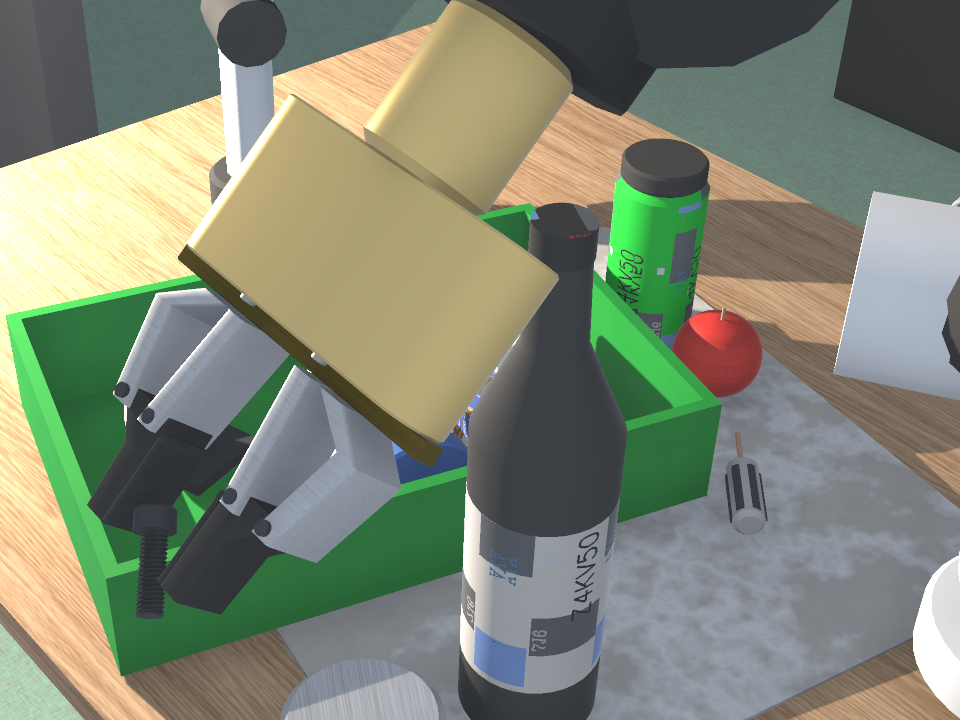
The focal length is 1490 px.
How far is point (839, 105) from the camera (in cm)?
327.1
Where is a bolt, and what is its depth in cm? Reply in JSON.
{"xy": [152, 555], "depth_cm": 41.9}
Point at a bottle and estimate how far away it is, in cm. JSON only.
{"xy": [542, 500], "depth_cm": 69.0}
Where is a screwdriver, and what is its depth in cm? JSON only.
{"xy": [745, 493], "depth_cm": 92.9}
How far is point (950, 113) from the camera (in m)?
3.089
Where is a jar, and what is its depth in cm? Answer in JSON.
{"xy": [658, 231], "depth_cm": 100.3}
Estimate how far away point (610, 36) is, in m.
0.385
